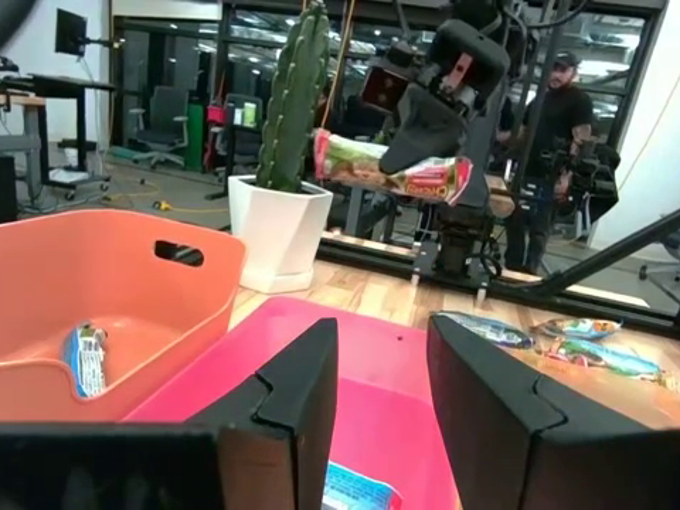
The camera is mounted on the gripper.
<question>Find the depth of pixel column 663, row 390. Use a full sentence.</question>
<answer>From where the picture was taken, pixel column 663, row 390 is about 39.8 cm away.</answer>
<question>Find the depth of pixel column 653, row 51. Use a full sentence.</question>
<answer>From where the picture was taken, pixel column 653, row 51 is about 373.6 cm away.</answer>
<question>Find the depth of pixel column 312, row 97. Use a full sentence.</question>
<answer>From where the picture was taken, pixel column 312, row 97 is about 62.2 cm away.</answer>
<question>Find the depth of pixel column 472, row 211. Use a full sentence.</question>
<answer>From where the picture was taken, pixel column 472, row 211 is about 71.8 cm away.</answer>
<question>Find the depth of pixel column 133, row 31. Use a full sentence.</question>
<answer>From where the picture was taken, pixel column 133, row 31 is about 498.3 cm away.</answer>
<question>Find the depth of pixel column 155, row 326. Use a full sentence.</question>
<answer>From where the picture was taken, pixel column 155, row 326 is about 49.3 cm away.</answer>
